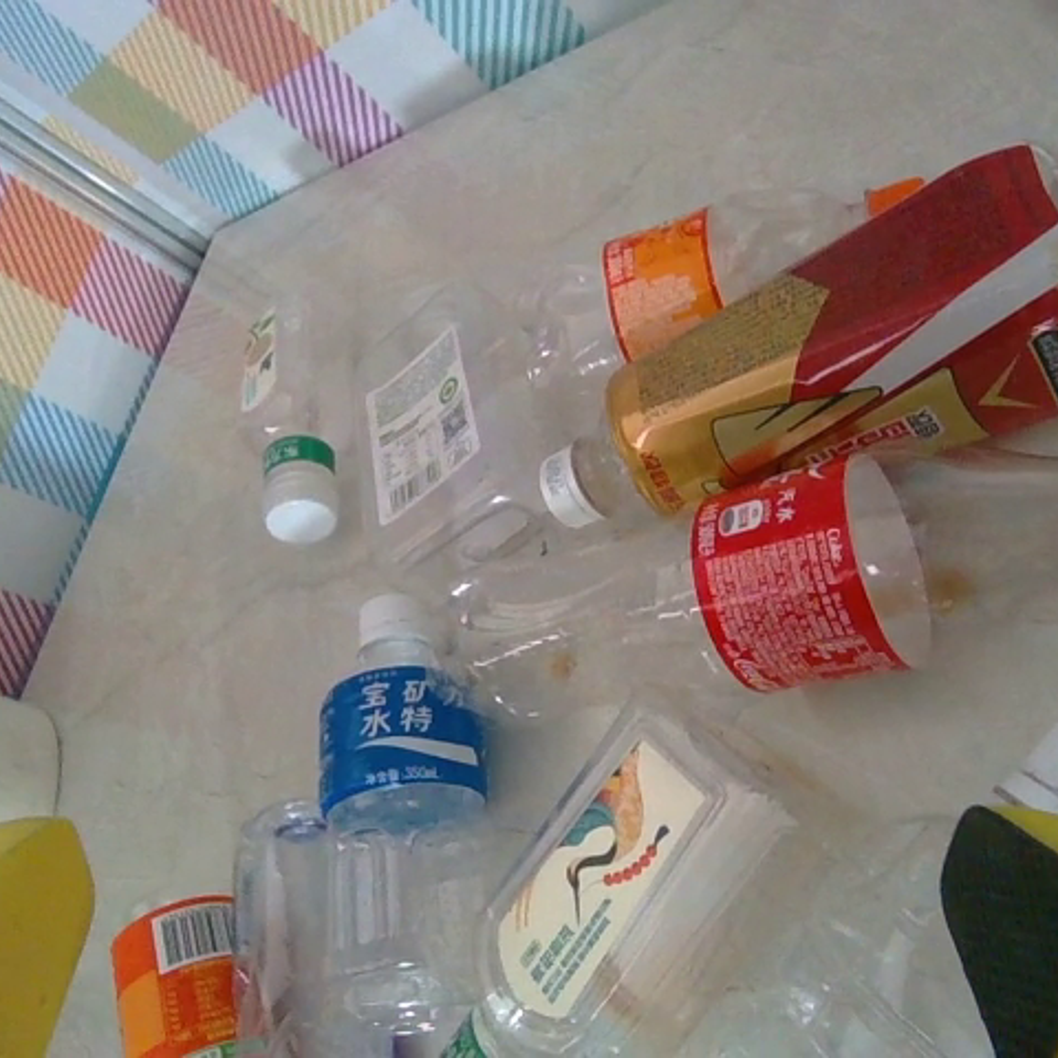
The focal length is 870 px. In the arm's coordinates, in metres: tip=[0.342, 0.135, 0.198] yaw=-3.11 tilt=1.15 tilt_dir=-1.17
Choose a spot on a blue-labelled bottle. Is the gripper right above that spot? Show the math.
Blue-labelled bottle: pixel (400, 739)
Where the gripper would land: (982, 975)
Gap right in the image ≈ -0.160 m
Gap up in the image ≈ 0.082 m
Image right, in the arm's axes = (cos(yaw), sin(yaw)) = (cos(-3.11), sin(-3.11)) = (-1.000, -0.032)
Image up, in the arm's axes = (-sin(yaw), cos(yaw)) = (0.032, -1.000)
Move = gap right · image right + gap up · image up = -0.160 · (-1.000, -0.032) + 0.082 · (0.032, -1.000) = (0.163, -0.077) m
Target = tip + move = (0.342, 0.135) + (0.163, -0.077) = (0.505, 0.058) m
Distance to move = √(0.163² + (-0.077)²) = 0.180 m
Lined up (within 0.02 m)? 0.180 ≥ 0.02, so no
